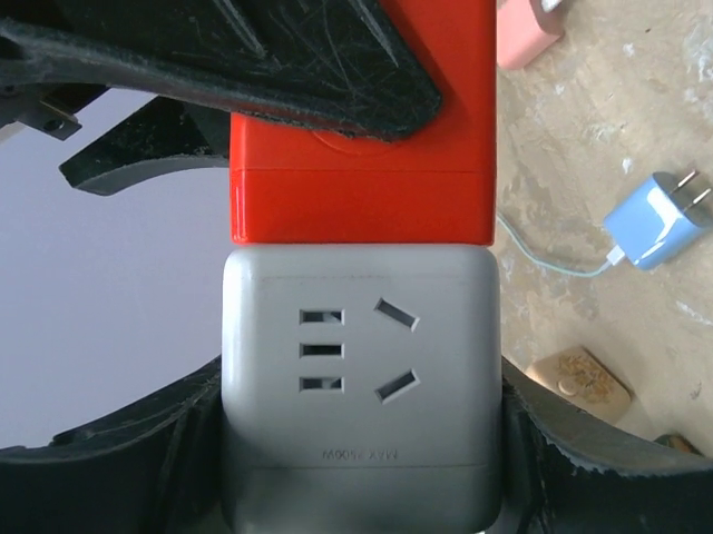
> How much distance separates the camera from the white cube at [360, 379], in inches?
3.6 in
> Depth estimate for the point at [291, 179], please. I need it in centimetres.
10.4 cm
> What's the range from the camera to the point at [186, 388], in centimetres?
10.2 cm
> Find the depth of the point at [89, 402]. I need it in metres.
0.646 m
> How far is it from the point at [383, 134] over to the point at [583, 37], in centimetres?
28.6 cm
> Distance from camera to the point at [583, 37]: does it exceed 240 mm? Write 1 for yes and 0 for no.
1
